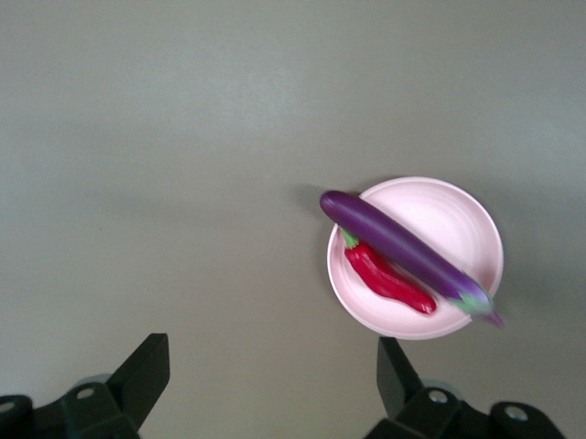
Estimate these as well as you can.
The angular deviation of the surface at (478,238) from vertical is 60 deg.
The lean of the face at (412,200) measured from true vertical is 77 deg.
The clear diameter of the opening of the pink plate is 0.19m.
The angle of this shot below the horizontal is 73 deg.
